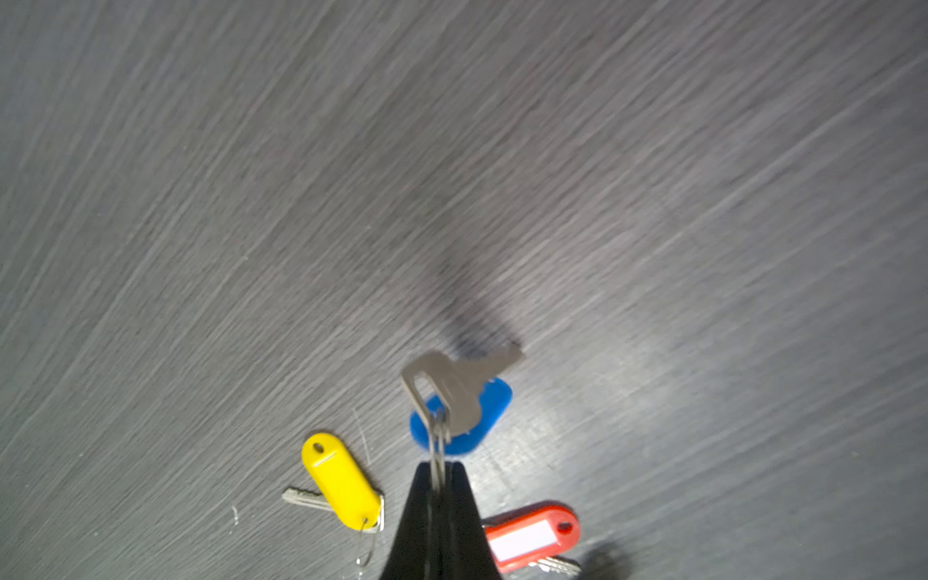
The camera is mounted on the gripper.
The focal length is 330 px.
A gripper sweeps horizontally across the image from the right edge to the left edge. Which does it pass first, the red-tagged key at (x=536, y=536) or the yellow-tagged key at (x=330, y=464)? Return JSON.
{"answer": "the red-tagged key"}
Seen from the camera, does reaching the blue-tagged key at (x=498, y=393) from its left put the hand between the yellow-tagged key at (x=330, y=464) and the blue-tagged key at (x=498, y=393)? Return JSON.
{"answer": "yes"}
